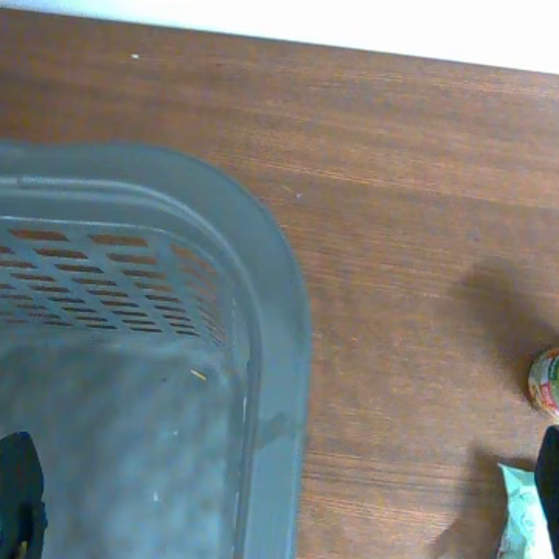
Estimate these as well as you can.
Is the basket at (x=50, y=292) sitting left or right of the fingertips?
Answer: Left.
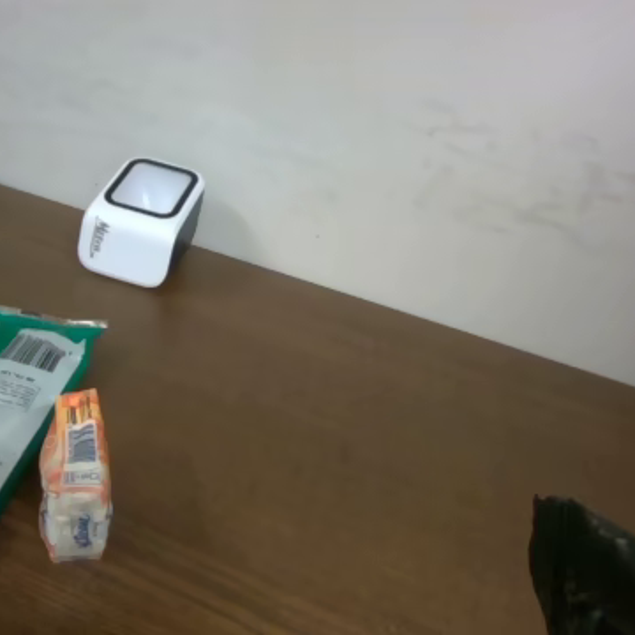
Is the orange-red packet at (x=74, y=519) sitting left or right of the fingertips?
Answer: Left.
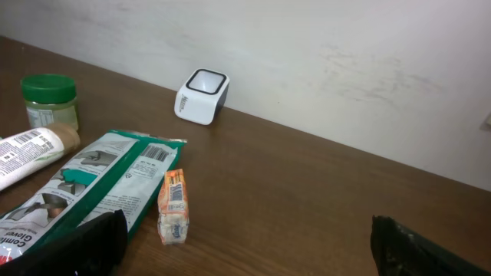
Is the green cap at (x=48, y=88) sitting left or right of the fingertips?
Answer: Left.
